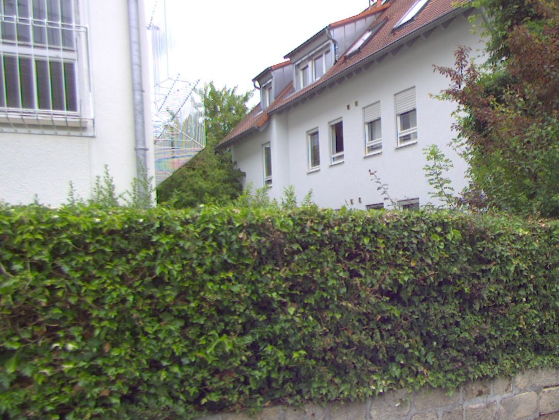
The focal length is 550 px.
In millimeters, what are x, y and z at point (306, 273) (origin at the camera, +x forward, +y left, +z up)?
(3473, -173, -383)

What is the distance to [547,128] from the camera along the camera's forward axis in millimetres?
5172

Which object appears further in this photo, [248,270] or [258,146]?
[258,146]

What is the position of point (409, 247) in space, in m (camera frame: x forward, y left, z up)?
(3.85, -0.93, -0.25)

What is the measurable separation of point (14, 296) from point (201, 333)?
3.06 ft

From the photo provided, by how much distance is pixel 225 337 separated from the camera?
10.9 ft

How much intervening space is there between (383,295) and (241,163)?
2042 centimetres

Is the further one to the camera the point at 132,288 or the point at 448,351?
the point at 448,351

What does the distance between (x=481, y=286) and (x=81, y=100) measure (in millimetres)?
4263

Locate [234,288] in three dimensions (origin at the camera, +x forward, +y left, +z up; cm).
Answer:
(328, 26, -44)

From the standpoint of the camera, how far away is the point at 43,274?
121 inches

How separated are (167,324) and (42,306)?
2.00 feet

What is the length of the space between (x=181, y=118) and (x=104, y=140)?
6.55ft

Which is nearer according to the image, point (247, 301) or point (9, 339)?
point (9, 339)

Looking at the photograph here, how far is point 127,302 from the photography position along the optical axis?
3.15m

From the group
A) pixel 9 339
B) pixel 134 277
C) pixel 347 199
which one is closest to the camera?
pixel 9 339

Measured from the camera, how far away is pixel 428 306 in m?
3.94

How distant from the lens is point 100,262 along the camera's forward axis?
3.11 m

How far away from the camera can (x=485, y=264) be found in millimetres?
4149

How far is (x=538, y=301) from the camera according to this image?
173 inches

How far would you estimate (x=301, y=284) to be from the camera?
3.50 m

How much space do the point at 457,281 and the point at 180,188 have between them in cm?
2013

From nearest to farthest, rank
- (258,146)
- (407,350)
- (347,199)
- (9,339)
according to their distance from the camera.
(9,339), (407,350), (347,199), (258,146)
